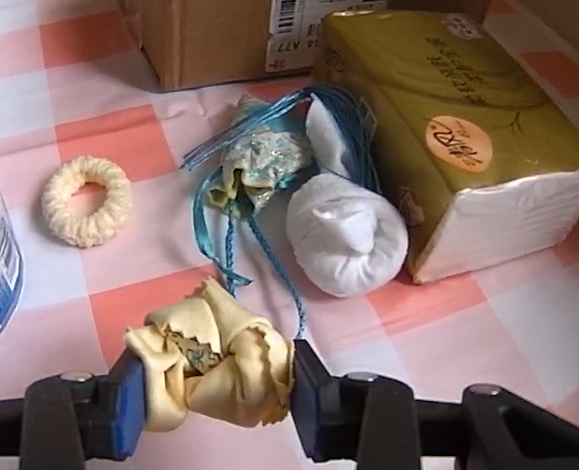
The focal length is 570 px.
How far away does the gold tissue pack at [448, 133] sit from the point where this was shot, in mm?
225 millimetres

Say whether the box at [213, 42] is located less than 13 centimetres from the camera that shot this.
no

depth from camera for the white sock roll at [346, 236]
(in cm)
21.5 centimetres

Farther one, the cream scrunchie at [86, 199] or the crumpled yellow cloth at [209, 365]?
the cream scrunchie

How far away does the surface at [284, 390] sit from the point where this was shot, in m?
0.130 metres

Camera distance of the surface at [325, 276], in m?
0.224 metres

